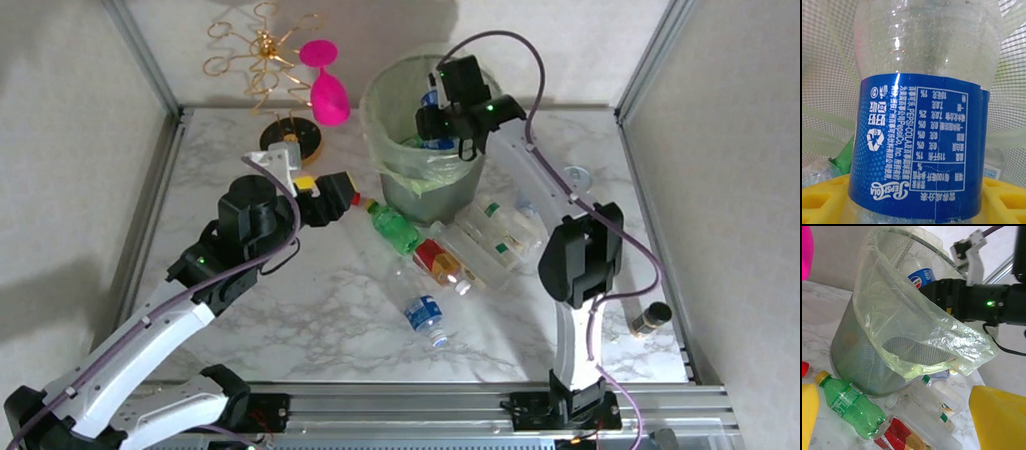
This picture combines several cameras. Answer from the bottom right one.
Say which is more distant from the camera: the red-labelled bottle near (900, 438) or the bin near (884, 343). The red-labelled bottle
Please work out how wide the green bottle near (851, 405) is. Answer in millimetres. 56 millimetres
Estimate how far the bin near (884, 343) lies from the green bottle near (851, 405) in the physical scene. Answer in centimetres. 15.0 centimetres
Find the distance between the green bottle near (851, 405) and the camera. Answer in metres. 0.340 metres
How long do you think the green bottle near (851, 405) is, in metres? 0.159 metres
